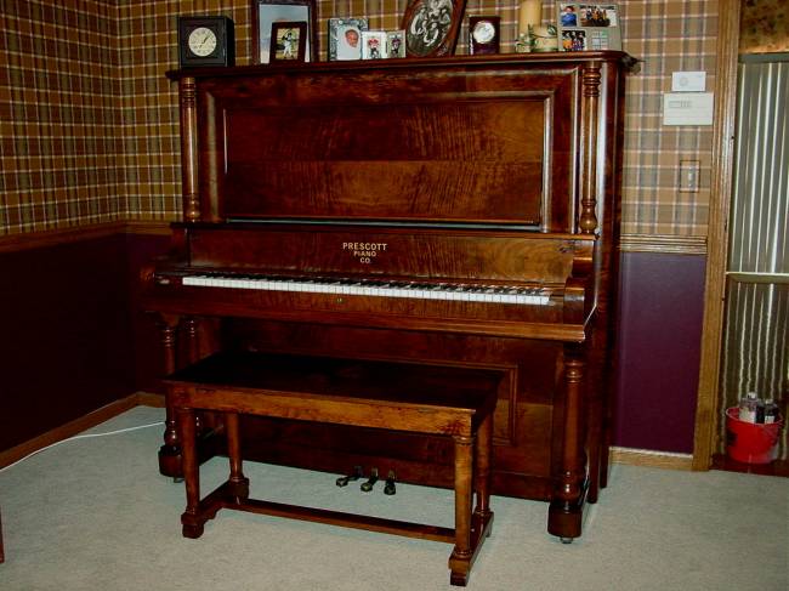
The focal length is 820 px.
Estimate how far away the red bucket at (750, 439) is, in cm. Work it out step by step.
Opposite edges: (737, 407), (737, 462)
Physical size ~ 22.7 cm
Apparent size = 462 - 407 = 55 px
Depth = focal length * physical size / apparent size = 820 * 22.7 / 55 = 338.4 cm
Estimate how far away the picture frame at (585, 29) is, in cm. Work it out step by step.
Opposite edges: (557, 28), (621, 28)
Physical size ~ 23.1 cm
Apparent size = 621 - 557 = 64 px
Depth = focal length * physical size / apparent size = 820 * 23.1 / 64 = 296.0 cm
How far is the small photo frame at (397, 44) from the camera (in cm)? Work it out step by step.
Opposite edges: (395, 30), (395, 58)
Physical size ~ 10.4 cm
Apparent size = 58 - 30 = 28 px
Depth = focal length * physical size / apparent size = 820 * 10.4 / 28 = 304.6 cm
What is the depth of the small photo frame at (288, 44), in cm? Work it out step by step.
Opposite edges: (287, 21), (287, 62)
Physical size ~ 16.1 cm
Apparent size = 62 - 21 = 41 px
Depth = focal length * physical size / apparent size = 820 * 16.1 / 41 = 322.0 cm
